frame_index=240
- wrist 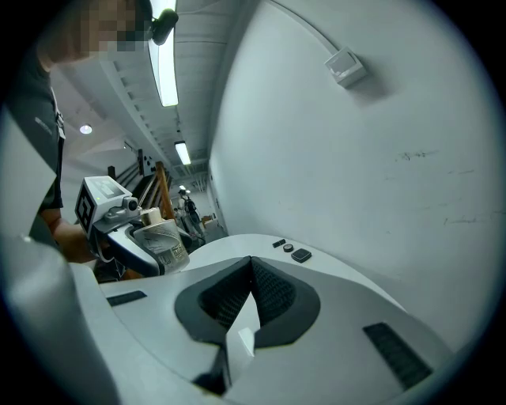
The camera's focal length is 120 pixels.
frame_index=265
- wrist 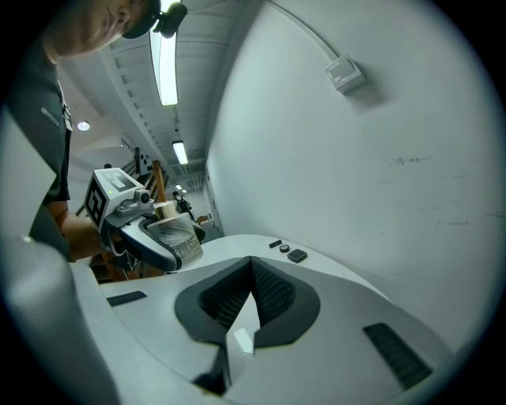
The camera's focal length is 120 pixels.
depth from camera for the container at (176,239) 14.3cm
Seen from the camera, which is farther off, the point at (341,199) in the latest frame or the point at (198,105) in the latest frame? the point at (198,105) in the latest frame
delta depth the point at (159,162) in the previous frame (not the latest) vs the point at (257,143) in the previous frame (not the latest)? 160.5cm
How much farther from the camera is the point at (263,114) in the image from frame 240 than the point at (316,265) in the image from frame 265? 18.1cm
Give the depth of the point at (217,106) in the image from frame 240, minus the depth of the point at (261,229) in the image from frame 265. 30.9cm
